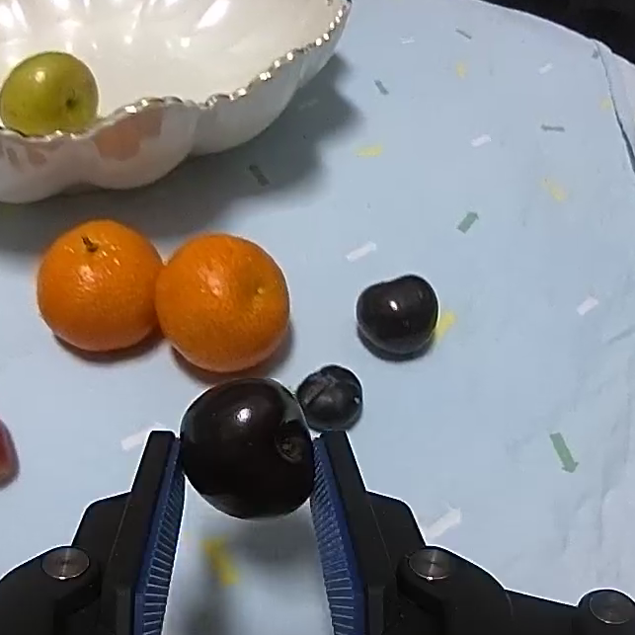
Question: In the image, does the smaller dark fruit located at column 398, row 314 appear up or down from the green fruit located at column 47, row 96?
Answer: down

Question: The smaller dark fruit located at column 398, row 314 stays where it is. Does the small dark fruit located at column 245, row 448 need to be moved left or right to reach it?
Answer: right

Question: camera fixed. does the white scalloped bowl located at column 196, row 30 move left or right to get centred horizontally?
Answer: right

